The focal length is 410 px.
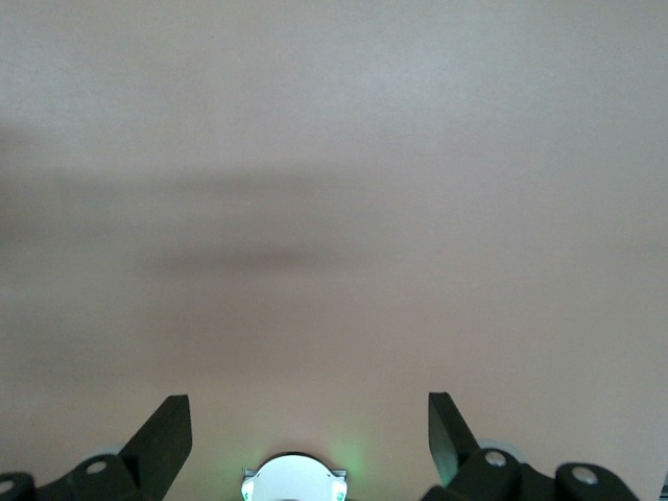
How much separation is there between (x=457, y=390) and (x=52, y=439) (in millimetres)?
717

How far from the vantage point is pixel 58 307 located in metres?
0.632

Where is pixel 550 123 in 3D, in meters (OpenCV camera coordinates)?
(0.289, -0.174, 0.542)

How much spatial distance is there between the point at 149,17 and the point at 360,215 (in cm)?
37.3

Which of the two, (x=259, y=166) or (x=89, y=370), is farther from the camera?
(x=89, y=370)

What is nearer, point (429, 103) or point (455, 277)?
point (429, 103)

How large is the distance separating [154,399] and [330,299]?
1.165ft

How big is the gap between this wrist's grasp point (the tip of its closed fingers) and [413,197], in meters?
0.451

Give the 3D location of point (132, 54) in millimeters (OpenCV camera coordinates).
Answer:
(-265, -256, 518)

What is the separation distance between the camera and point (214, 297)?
626 millimetres

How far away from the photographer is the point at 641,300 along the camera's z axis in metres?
0.622

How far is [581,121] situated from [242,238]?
0.498 metres

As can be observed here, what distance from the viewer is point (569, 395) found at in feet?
2.229

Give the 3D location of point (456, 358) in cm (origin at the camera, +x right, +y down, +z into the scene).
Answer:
(19.6, 17.4, 65.8)

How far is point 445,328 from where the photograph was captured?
0.640 m

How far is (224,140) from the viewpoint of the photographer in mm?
552

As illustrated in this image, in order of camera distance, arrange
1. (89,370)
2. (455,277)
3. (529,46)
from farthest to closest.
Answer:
1. (89,370)
2. (455,277)
3. (529,46)

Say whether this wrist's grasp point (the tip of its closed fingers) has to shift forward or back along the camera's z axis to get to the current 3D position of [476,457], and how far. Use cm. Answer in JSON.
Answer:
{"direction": "back", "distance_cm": 5.8}

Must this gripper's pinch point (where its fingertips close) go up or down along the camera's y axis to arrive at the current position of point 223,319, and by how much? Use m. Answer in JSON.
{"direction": "down", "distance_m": 0.047}

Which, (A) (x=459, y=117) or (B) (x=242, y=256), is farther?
(B) (x=242, y=256)

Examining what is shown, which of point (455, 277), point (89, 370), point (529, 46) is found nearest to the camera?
point (529, 46)

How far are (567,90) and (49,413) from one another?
95.8 centimetres

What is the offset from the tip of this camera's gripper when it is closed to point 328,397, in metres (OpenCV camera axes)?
(-0.003, 0.186, 0.518)

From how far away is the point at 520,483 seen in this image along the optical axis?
98 mm

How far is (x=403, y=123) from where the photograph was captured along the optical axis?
1.783 ft

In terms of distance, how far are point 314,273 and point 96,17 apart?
0.439 metres

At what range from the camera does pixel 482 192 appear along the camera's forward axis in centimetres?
57.3
